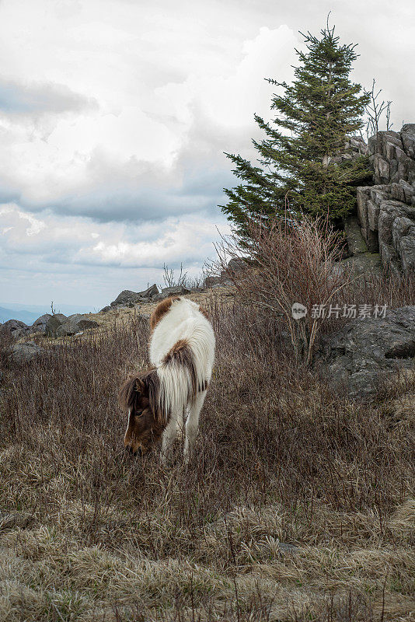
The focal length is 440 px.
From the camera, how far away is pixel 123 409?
3389mm

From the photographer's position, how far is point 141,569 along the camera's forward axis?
2346 mm

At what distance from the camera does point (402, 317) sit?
6586 millimetres

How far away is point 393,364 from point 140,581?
15.4ft

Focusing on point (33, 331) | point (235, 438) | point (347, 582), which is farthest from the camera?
point (33, 331)

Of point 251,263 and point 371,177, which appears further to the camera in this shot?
point 371,177

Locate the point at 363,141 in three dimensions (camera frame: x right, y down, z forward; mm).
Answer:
(6609, -7170, 18812)

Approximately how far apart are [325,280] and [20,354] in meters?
5.86

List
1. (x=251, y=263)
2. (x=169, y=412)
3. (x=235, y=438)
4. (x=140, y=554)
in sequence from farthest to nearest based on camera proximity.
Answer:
1. (x=251, y=263)
2. (x=235, y=438)
3. (x=169, y=412)
4. (x=140, y=554)

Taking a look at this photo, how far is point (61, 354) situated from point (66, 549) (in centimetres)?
641

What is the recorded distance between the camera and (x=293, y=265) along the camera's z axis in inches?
257

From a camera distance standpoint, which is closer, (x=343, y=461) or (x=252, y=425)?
(x=343, y=461)

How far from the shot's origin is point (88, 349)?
898 centimetres

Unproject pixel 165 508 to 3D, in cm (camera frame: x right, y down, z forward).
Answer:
(-29, 137, 308)

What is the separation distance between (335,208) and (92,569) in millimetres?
13905

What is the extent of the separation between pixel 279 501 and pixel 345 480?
574 millimetres

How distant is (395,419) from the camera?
5.02m

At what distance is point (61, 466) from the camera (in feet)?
12.6

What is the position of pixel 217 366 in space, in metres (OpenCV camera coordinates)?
(0.16, 0.90, 7.17)

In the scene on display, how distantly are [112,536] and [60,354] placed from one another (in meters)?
6.30

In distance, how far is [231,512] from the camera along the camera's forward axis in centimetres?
298

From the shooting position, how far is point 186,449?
379 centimetres

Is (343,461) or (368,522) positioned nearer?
(368,522)
